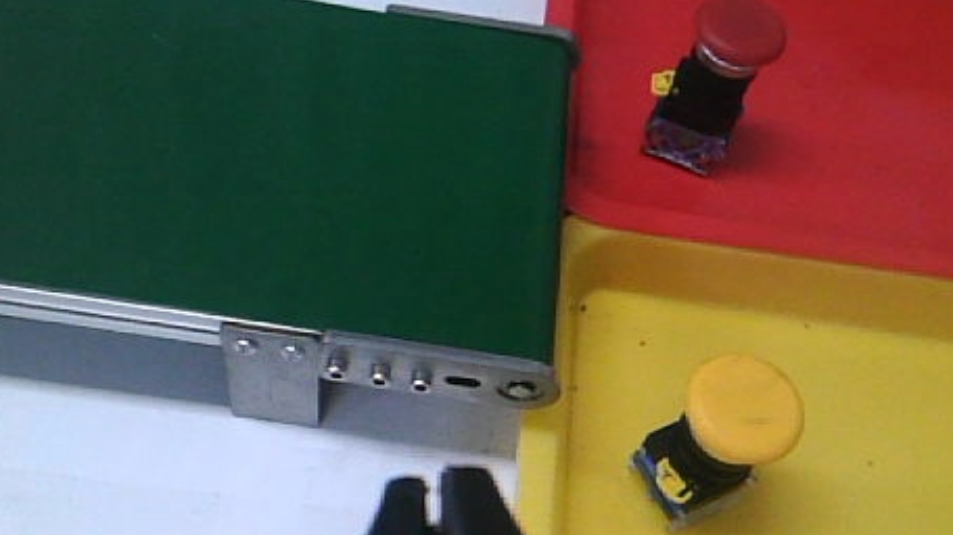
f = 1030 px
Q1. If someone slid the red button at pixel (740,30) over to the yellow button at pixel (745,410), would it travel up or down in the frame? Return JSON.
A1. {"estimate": "down"}

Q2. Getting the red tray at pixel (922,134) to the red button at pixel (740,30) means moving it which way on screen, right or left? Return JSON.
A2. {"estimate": "left"}

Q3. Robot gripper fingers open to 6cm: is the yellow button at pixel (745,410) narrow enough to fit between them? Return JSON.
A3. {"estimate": true}

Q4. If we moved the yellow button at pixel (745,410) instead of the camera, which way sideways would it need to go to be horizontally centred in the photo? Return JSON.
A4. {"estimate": "left"}

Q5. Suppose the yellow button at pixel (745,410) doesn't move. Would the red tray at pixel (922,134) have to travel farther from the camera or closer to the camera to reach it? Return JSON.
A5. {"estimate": "closer"}

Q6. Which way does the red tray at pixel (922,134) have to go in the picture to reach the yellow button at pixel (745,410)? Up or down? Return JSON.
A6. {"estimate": "down"}

